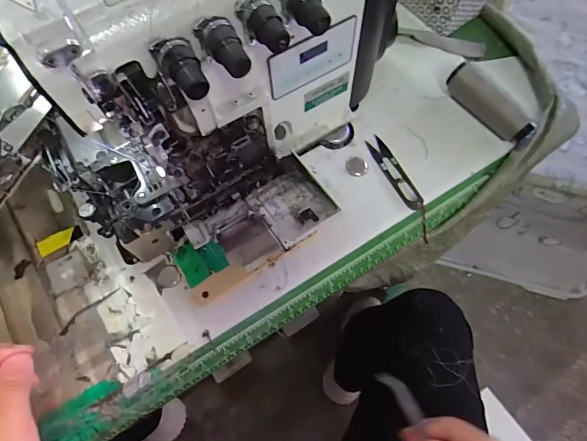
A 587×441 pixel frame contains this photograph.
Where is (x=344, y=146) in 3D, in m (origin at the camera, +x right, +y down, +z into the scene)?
(0.061, -0.087, 0.460)

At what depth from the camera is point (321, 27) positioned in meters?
0.272

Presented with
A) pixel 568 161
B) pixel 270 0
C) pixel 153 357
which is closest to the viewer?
pixel 270 0

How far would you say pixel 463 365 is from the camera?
54.4 centimetres

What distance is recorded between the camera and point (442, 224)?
1.492 ft

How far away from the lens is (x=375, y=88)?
0.492 metres

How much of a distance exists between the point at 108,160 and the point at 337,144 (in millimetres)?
249

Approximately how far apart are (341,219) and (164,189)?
191 mm

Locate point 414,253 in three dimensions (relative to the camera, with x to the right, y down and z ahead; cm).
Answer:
(22.9, 6.3, 73.4)

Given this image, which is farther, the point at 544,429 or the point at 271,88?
the point at 544,429

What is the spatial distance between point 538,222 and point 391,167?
677mm

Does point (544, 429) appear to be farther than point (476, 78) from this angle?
Yes

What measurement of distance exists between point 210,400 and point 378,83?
3.057 ft

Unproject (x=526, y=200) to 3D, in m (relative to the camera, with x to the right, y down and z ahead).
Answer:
(0.507, -0.043, 0.842)

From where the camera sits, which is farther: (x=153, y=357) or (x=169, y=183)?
(x=153, y=357)

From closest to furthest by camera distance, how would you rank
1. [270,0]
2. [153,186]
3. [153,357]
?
[270,0] → [153,186] → [153,357]

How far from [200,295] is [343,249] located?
157mm

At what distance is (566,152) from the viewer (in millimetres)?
803

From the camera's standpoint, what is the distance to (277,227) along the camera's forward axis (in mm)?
385

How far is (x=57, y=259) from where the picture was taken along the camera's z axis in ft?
1.352

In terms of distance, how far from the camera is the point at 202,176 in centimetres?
39.3

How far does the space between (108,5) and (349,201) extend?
29.0 centimetres

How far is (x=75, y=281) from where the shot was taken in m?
0.404
